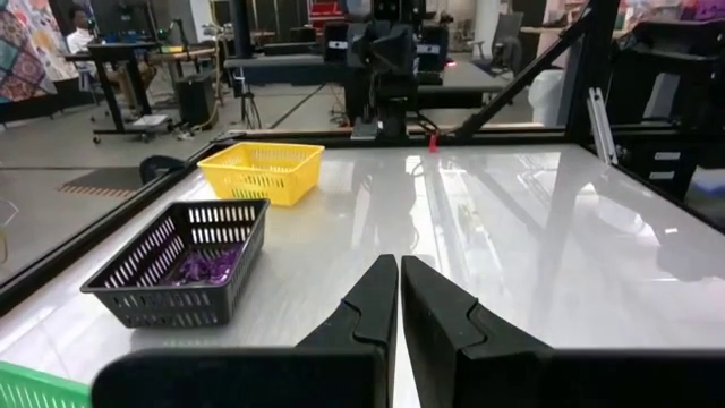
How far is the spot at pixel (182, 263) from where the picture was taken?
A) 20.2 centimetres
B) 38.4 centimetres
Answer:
B)
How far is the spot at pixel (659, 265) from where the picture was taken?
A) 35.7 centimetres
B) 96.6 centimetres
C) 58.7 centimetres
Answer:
A)
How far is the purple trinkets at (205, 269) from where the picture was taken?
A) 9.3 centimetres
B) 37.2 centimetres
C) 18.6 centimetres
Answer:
B)
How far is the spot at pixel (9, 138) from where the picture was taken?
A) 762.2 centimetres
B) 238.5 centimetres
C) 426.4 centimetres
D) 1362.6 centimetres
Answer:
C)
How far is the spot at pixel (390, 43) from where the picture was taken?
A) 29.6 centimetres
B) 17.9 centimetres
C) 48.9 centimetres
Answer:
C)
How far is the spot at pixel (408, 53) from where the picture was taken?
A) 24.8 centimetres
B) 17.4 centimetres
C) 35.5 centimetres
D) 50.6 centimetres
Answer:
D)
